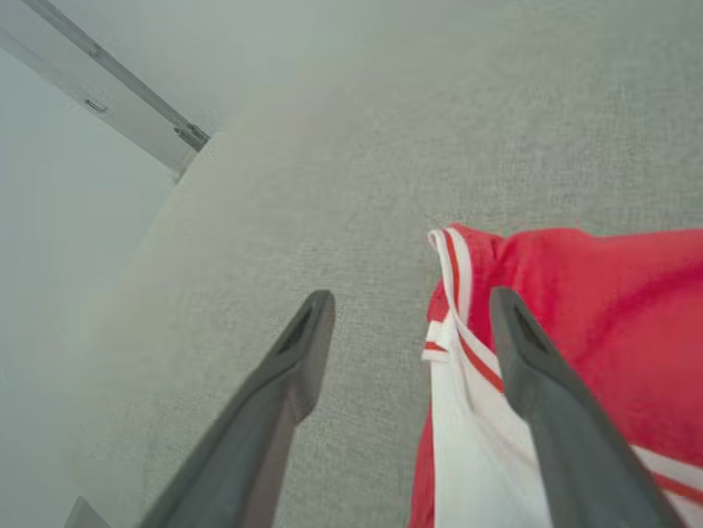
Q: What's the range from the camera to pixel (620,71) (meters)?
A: 0.206 meters
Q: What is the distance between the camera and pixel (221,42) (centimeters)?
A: 90.4 centimeters
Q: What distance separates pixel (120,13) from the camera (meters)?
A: 0.937 meters
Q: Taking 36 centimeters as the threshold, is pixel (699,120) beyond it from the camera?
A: No
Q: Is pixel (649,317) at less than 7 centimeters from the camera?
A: No
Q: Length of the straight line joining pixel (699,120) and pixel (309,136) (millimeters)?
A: 293 millimeters
